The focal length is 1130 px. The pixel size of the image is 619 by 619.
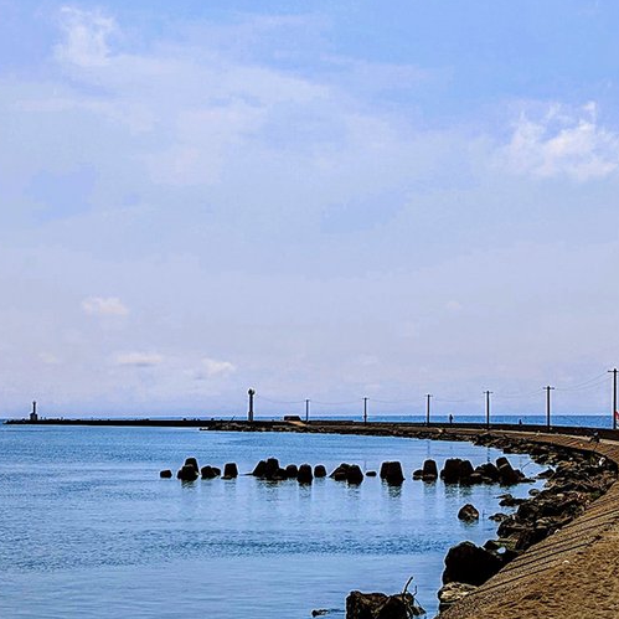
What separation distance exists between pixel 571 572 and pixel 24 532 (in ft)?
80.1

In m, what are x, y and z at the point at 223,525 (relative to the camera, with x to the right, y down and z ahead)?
(-2.96, 7.54, 40.90)

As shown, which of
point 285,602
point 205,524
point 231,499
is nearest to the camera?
point 285,602

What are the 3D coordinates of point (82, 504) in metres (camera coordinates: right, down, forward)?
(-9.61, 8.24, 49.96)

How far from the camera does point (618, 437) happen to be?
3129 inches

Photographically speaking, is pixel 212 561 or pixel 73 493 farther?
pixel 73 493

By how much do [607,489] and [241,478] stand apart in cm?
3699

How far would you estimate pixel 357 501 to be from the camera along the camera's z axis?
51.4 metres

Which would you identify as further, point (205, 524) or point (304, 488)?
point (304, 488)

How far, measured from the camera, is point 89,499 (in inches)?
2085

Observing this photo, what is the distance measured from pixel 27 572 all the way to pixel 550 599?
654 inches

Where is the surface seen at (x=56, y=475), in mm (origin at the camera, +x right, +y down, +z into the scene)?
(-15701, 10288, 73100)

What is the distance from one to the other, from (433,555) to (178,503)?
23.3 metres

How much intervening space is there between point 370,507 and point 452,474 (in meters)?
15.9

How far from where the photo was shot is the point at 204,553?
31850mm

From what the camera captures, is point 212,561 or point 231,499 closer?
point 212,561

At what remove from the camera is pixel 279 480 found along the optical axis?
227ft

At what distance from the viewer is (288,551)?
107 feet

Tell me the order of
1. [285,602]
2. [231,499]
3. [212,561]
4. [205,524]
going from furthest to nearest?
[231,499]
[205,524]
[212,561]
[285,602]

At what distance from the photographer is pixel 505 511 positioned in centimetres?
4216

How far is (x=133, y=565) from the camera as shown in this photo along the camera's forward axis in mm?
29511

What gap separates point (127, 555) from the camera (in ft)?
104

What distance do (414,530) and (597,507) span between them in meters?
9.26
